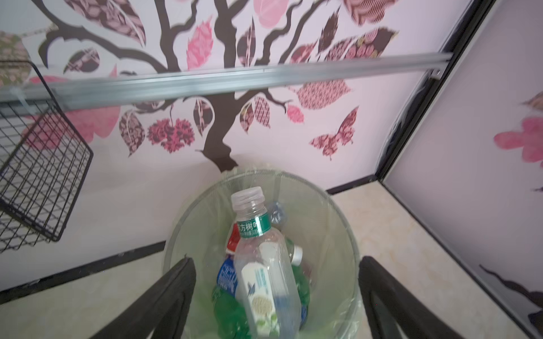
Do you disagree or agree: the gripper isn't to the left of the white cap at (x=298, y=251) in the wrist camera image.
Disagree.
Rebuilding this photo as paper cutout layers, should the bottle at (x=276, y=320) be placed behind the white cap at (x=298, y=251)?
No.
